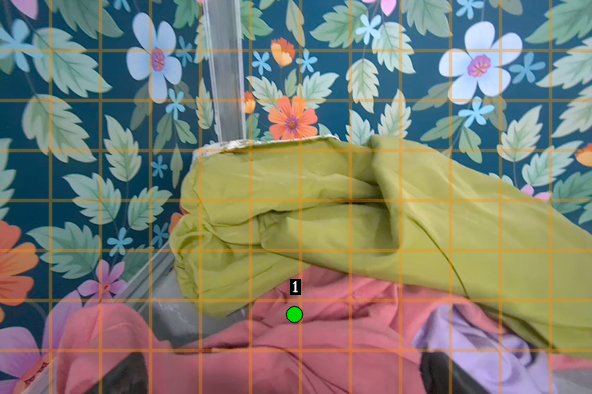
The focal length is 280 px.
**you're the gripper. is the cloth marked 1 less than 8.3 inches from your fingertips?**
Yes

